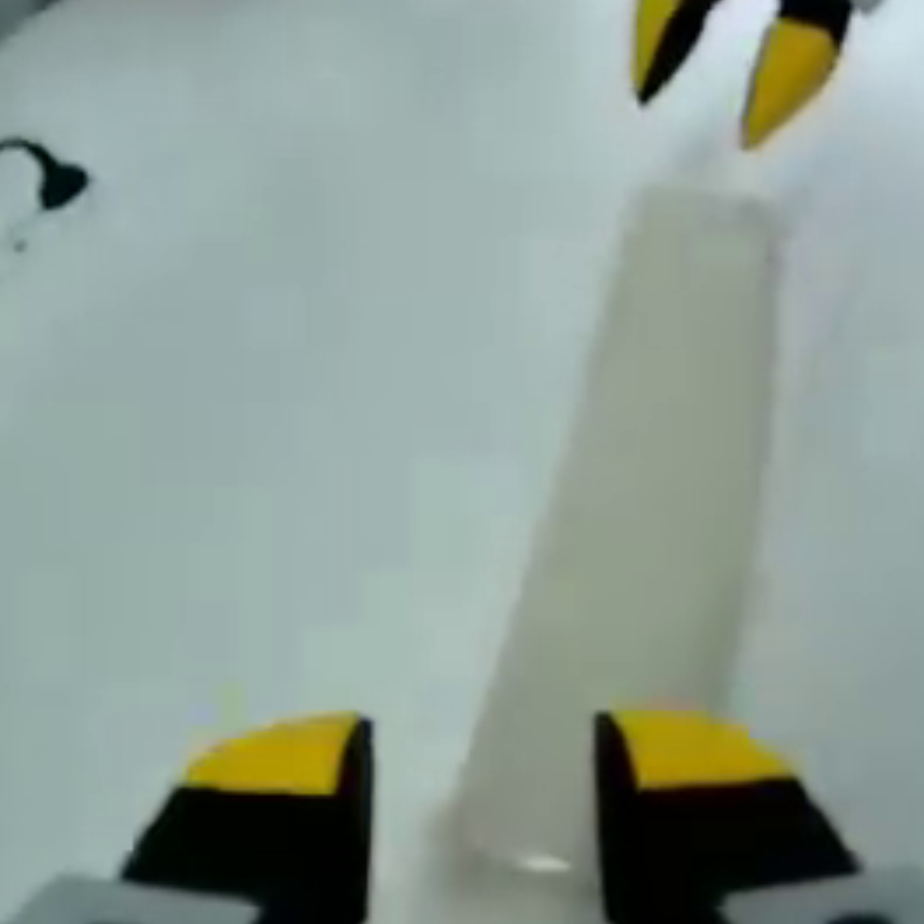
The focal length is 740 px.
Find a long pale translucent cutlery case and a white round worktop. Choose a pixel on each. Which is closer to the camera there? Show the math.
Long pale translucent cutlery case: at (631, 502), depth: about 21.0 cm
White round worktop: at (190, 439), depth: about 25.5 cm
Compare the depths: 21.0 < 25.5
Answer: long pale translucent cutlery case
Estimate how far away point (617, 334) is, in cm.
25.2
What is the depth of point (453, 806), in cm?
16.5
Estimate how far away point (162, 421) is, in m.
0.263
